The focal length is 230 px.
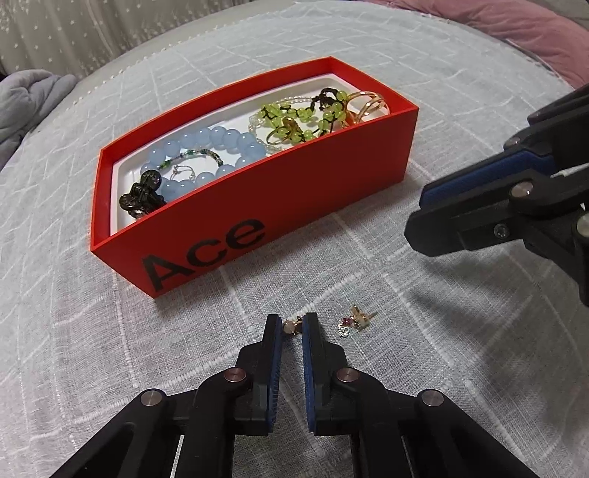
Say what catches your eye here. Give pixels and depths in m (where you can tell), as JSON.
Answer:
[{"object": "small gold earring", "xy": [290, 325], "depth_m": 0.120}, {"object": "red box", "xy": [279, 205], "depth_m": 0.131}, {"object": "dark charm", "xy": [141, 198], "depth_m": 0.129}, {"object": "blue bead bracelet", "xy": [206, 146]}, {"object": "green bead bracelet", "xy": [305, 110]}]

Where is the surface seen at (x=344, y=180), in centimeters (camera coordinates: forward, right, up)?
(13.6, 2.7, 3.4)

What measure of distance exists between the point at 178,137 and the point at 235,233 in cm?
8.8

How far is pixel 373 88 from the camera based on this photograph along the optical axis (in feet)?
0.442

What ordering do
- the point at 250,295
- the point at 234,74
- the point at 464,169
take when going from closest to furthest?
the point at 464,169 < the point at 250,295 < the point at 234,74

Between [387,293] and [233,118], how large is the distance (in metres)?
0.147

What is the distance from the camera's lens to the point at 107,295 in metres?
0.141

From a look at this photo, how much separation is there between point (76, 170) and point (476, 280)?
0.397 m

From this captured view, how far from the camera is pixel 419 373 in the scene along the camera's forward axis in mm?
99

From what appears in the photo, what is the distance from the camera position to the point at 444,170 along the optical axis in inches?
6.10

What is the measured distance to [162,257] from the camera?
0.396ft

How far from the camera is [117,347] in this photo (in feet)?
0.402

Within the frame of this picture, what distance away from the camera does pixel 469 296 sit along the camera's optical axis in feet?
0.368

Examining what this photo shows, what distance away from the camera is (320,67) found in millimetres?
162

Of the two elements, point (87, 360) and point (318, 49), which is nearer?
point (87, 360)

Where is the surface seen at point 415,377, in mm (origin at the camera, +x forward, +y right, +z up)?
(98, 54, -59)

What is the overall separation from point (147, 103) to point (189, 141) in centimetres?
21.9
